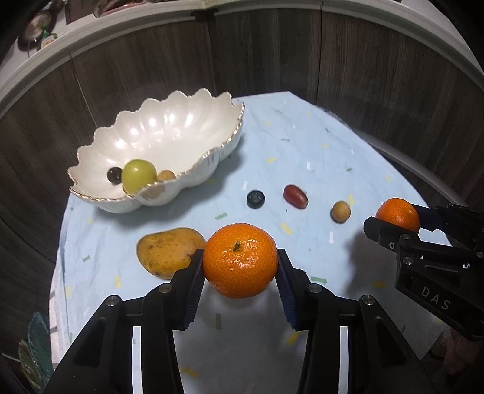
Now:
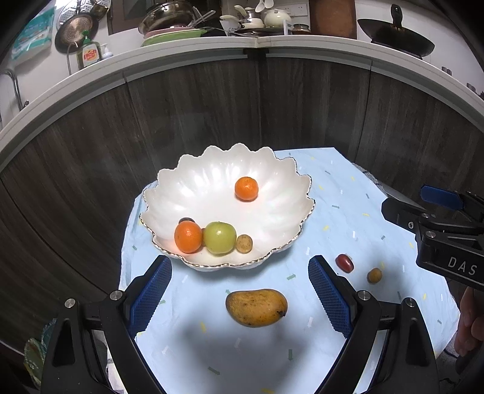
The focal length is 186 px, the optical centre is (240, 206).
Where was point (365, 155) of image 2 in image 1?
[325, 96]
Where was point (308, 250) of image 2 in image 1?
[246, 185]
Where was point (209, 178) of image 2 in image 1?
[146, 129]
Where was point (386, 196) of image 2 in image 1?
[351, 131]
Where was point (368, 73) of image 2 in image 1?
[319, 13]
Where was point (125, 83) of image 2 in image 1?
[70, 59]
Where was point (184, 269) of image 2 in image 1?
[108, 220]
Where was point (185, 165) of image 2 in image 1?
[122, 121]
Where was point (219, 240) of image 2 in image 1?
[135, 177]
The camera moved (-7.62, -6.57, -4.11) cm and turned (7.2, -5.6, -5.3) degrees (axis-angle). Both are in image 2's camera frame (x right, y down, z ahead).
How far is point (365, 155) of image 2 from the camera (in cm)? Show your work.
Same point in image 1: (325, 96)
Lens distortion: too large to triangulate
Estimated depth ≈ 43.9 cm
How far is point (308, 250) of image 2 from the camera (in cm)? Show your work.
Same point in image 1: (246, 185)
Lens distortion: too large to triangulate
Estimated depth ≈ 27.4 cm
